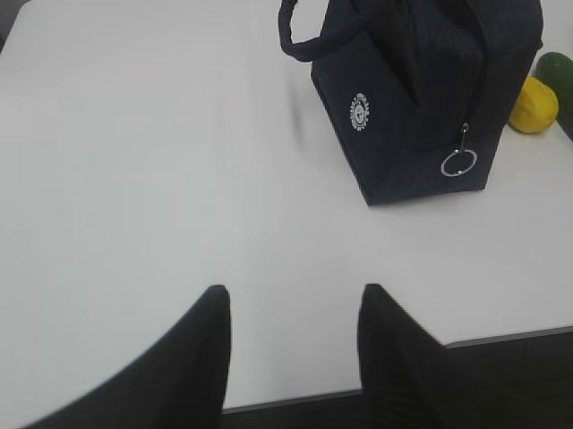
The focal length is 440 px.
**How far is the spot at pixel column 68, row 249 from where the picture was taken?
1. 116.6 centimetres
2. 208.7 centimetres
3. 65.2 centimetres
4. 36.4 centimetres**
4. 36.4 centimetres

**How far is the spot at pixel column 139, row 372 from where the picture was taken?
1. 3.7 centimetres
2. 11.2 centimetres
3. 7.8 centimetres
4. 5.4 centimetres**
3. 7.8 centimetres

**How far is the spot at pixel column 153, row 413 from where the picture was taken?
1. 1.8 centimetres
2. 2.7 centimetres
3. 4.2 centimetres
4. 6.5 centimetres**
4. 6.5 centimetres

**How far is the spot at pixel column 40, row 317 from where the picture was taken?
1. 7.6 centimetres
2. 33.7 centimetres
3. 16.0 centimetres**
2. 33.7 centimetres

